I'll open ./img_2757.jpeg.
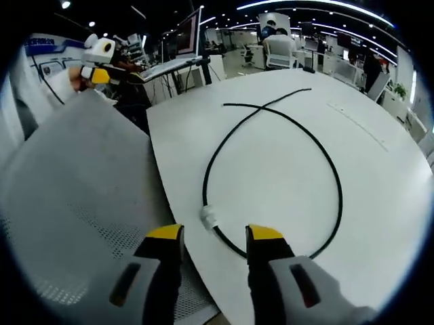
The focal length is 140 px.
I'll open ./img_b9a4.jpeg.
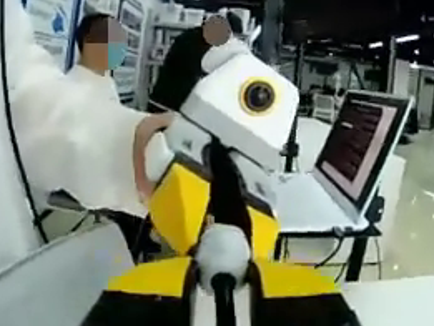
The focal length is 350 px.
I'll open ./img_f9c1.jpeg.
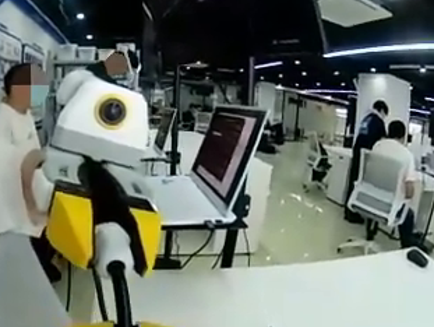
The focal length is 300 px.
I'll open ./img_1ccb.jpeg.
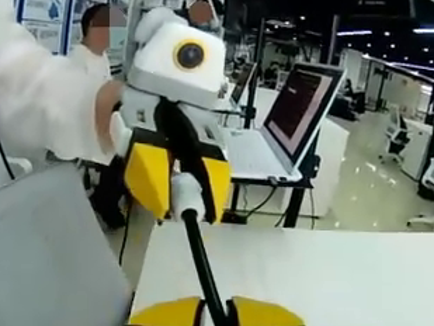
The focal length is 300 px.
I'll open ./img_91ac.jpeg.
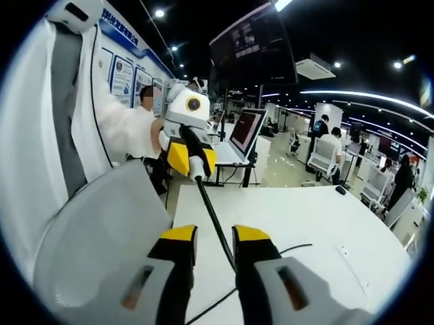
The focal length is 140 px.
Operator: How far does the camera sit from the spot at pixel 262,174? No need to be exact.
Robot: Roughly 230 centimetres.
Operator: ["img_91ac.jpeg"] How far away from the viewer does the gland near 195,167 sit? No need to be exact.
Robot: Roughly 18 centimetres.
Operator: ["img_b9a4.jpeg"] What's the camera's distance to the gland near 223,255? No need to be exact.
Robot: Roughly 13 centimetres.
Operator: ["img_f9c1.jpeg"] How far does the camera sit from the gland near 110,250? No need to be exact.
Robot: Roughly 14 centimetres.
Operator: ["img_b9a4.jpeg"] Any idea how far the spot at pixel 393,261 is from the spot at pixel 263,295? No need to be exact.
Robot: Roughly 251 centimetres.
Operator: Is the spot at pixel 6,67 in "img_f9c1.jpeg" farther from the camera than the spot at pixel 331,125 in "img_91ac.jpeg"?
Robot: No.
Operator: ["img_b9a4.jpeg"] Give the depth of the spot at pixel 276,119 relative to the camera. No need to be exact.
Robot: Roughly 25 centimetres.
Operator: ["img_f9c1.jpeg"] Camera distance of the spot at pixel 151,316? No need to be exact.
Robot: Roughly 48 centimetres.
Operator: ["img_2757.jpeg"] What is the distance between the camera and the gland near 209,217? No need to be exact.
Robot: Roughly 19 centimetres.
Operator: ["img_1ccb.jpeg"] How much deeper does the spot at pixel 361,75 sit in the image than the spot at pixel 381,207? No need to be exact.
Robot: Roughly 252 centimetres.
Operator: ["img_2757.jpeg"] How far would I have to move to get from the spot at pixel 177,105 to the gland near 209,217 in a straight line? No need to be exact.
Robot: Roughly 44 centimetres.
